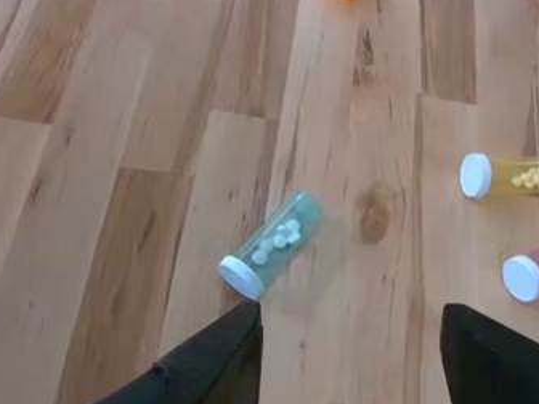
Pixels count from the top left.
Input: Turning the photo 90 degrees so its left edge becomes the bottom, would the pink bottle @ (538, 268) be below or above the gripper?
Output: above
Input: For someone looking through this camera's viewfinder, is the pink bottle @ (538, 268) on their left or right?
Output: right
